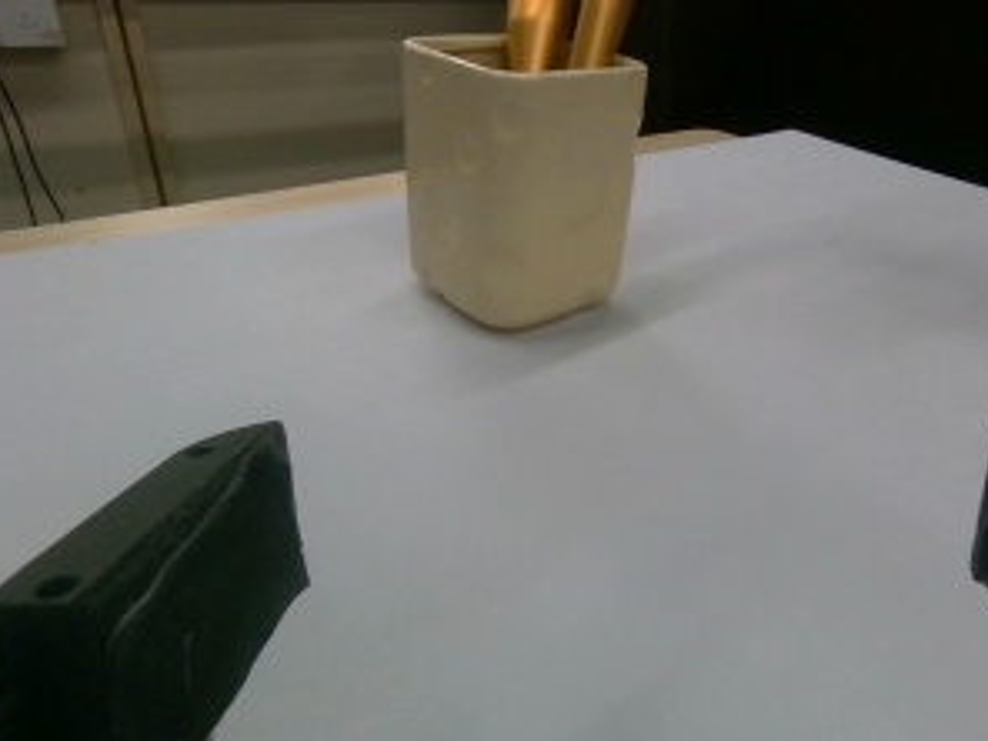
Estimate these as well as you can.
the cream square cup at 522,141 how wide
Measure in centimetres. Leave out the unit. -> 9.7
